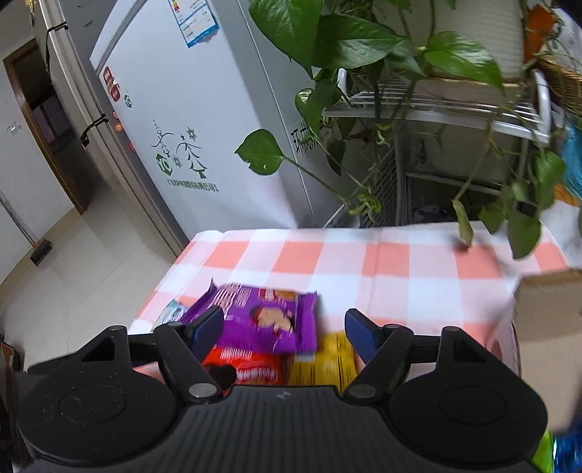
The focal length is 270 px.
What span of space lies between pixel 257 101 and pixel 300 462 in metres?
0.31

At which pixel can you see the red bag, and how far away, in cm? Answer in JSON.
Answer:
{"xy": [251, 368], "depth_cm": 19.9}

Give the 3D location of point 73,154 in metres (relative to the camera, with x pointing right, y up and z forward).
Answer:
(-3.144, 1.416, 2.956)

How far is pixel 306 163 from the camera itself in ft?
1.15

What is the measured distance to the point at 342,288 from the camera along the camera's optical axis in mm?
274

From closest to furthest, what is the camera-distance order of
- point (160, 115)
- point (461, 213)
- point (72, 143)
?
point (461, 213)
point (160, 115)
point (72, 143)

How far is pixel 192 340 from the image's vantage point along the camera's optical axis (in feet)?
0.32

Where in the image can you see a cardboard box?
(549, 309)

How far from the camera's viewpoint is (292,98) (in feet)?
0.97

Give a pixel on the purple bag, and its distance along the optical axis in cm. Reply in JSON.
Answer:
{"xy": [262, 317], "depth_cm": 20.5}

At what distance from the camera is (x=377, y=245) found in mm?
308

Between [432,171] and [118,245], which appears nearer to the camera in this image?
[432,171]

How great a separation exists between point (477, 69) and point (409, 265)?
0.21 metres

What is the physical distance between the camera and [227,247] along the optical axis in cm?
39.2

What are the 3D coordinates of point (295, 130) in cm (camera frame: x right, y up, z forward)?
(1.5, 15.0, 31.8)

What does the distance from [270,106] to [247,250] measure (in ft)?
0.63

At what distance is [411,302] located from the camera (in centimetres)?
23.3

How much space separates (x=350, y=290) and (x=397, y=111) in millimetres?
178

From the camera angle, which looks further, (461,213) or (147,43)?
(147,43)

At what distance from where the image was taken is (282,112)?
0.29 m
